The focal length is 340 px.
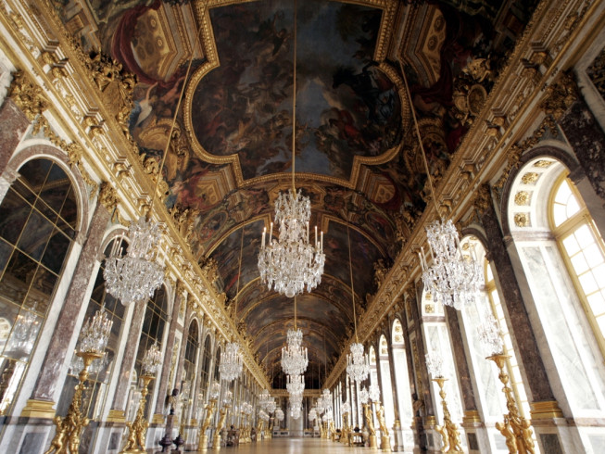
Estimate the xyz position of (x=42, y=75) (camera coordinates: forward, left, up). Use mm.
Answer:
(5189, 4088, 2378)

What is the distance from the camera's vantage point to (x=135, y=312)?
8362 millimetres

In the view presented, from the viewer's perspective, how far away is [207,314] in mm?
15407

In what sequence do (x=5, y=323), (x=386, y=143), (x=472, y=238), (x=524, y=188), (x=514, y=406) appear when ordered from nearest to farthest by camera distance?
(x=5, y=323)
(x=514, y=406)
(x=524, y=188)
(x=472, y=238)
(x=386, y=143)

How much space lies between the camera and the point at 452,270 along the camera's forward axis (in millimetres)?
5046

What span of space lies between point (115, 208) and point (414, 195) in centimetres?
833

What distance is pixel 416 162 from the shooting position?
32.1 ft

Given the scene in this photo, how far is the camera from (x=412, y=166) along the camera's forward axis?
1004 cm

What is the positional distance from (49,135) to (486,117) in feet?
25.9

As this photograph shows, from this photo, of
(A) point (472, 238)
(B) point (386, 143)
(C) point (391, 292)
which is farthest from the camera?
(C) point (391, 292)

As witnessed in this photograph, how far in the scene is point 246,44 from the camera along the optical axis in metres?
8.35

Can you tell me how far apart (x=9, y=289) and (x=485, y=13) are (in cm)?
891

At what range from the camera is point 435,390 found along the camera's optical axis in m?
10.2

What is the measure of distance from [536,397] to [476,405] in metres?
2.51

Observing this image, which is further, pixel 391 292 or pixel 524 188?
pixel 391 292

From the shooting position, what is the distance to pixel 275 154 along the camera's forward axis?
12.0 metres

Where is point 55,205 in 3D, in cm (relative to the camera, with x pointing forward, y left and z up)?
(565, 422, 37)

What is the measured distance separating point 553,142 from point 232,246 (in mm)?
12971

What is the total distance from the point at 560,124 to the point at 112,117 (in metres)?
7.88

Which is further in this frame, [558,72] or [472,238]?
[472,238]

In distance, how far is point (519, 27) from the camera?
592 centimetres

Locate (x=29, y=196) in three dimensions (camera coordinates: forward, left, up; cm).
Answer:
(508, 421, 47)

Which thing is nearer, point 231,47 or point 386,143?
point 231,47
